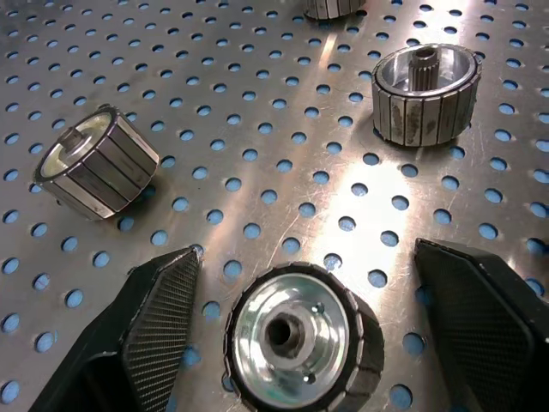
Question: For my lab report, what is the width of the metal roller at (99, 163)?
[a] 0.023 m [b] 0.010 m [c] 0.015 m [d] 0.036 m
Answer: [d]

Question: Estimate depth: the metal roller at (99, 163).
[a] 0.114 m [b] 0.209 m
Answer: [a]

